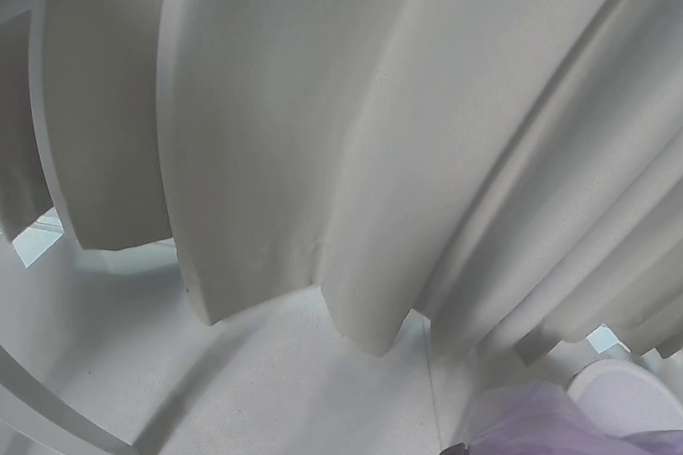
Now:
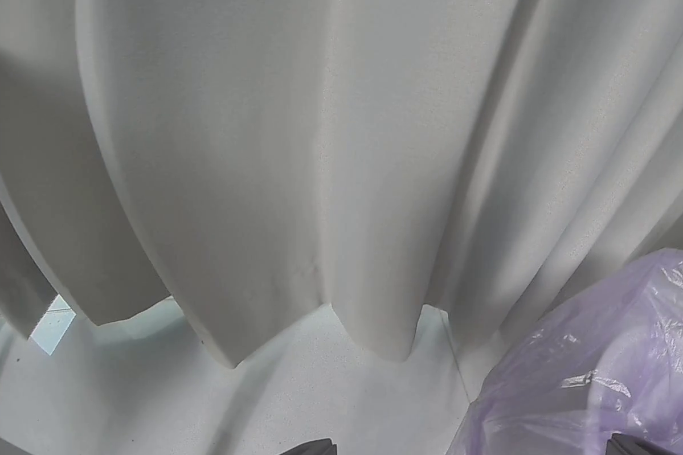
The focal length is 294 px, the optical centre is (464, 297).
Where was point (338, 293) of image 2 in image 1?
[331, 277]
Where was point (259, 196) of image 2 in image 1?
[285, 164]
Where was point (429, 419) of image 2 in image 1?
[392, 419]
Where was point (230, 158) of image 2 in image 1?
[271, 120]
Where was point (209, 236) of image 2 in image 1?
[228, 188]
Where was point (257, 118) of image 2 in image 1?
[307, 90]
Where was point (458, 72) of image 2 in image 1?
[503, 98]
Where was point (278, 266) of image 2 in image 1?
[282, 236]
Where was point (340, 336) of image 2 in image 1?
[322, 320]
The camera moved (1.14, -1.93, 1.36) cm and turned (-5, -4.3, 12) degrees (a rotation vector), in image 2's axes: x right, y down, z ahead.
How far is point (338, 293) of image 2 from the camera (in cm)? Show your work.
In image 1: (331, 277)
Lens distortion: too large to triangulate
Depth by eye ≈ 31.8 cm
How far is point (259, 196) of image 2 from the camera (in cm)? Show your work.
In image 1: (285, 164)
Lens distortion: too large to triangulate
Depth by eye ≈ 23.3 cm
